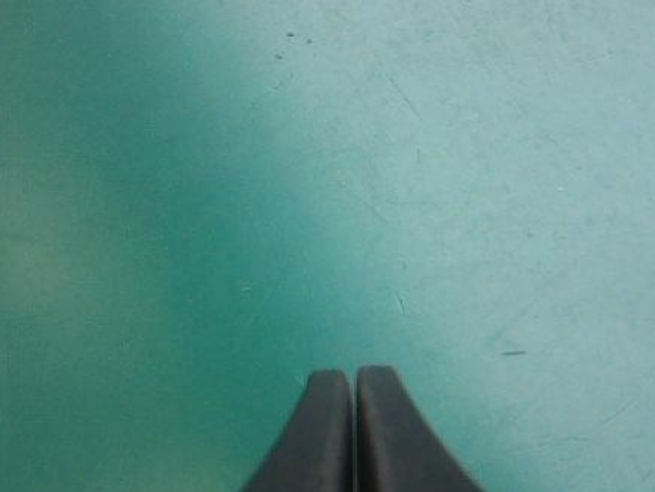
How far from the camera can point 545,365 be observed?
1.002 feet

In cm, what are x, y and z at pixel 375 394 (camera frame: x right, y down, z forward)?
(0.7, 2.1, 10.5)

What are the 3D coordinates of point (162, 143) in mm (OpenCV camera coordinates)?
(-82, -51, 373)

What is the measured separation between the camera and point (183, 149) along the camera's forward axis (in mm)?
370

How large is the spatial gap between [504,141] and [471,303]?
0.077 m

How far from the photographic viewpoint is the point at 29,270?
0.367 meters

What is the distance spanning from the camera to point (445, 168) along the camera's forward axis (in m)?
0.339

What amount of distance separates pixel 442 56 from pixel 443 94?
0.067 ft

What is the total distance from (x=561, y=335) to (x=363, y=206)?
0.337 feet

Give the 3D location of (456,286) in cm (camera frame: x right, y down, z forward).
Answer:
(5.6, 1.8, 32.2)

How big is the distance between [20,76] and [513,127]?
0.847 ft

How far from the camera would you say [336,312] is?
0.330m

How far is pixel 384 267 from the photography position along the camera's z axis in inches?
13.05

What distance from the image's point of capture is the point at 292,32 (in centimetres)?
37.7

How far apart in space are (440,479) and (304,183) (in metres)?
0.274

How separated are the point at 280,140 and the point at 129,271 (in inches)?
3.74

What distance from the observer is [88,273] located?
360mm

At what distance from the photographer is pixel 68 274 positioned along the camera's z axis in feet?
1.186
